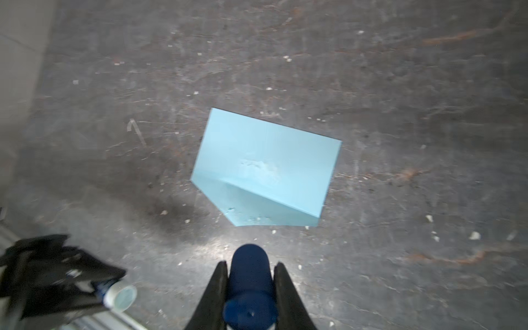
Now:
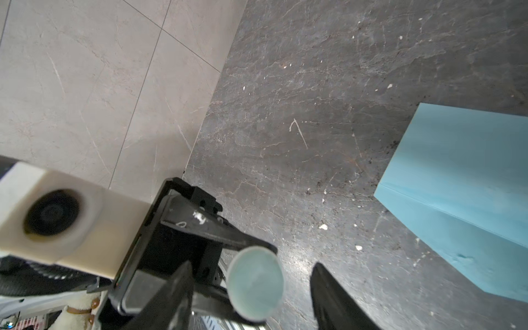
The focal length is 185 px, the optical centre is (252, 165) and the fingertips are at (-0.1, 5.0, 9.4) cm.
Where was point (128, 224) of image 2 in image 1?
out of view
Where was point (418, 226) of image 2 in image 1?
[215, 195]
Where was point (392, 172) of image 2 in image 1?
[200, 160]
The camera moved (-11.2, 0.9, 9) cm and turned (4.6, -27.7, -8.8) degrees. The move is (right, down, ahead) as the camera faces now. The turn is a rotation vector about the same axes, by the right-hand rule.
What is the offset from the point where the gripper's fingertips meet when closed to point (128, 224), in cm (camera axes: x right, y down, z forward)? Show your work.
Same point in image 1: out of view, so can't triangulate
Estimated depth: about 12.9 cm
Right of the camera: about -8.6 cm
Down from the camera: about 3.9 cm
From the fingertips = (right, down, depth) - fingertips = (-8.6, 3.9, 12.9) - (-0.1, 5.0, 9.4) = (-8.5, -1.1, 3.5) cm
Between the fingers? no
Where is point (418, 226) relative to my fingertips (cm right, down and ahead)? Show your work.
Same point in image 1: (215, 195)
Lens distortion: small
Without the rotation = (215, 195) rotated by (-4.6, 27.7, 8.8) degrees = (301, 212)
Disparity in x = 301 - 418 = -117 px
Pixels from centre = 301 - 252 = 49 px
Depth = (focal length * move right - pixels from centre * move ahead) / disparity = (185 * (-11.2) - 49 * 9) / (-117) = (-2072 - 441) / (-117) = -2513 / (-117) = 21.5 cm
Right of the camera: about 19.4 cm
Down from the camera: about 6.6 cm
From the fingertips = (right, down, depth) - fingertips = (19.4, 6.6, 21.5) - (-0.1, 5.0, 9.4) = (19.5, 1.6, 12.1) cm
Between the fingers? no
